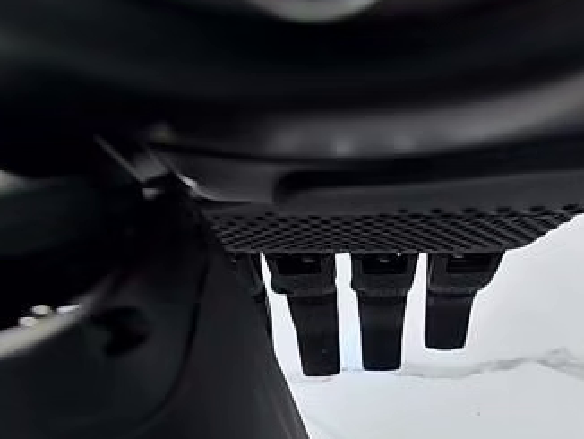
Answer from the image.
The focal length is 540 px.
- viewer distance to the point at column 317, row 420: 51.3 cm
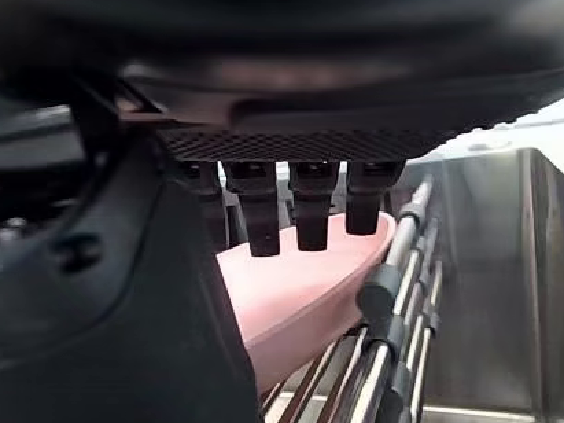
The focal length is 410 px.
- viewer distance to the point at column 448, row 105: 6.6 cm
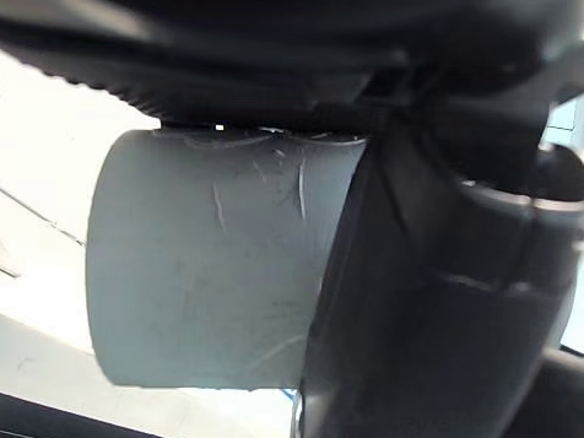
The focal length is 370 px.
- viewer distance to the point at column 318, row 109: 6.5 cm
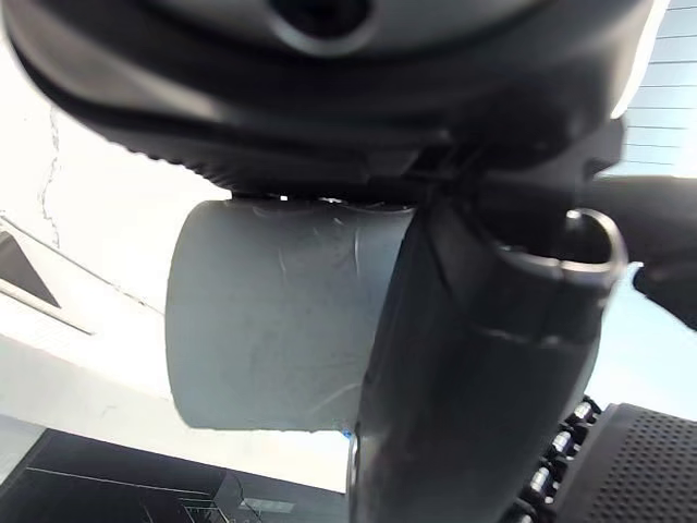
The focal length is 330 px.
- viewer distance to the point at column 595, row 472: 9.9 cm
